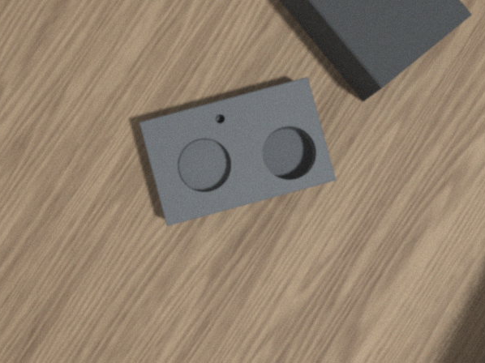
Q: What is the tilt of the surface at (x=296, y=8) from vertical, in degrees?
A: 0
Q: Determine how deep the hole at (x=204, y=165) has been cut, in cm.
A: 0.8
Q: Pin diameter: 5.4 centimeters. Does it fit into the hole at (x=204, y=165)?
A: no
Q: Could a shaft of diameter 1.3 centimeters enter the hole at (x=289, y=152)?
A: yes
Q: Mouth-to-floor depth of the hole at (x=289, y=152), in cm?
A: 1.4
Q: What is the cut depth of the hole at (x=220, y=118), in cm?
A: 0.8
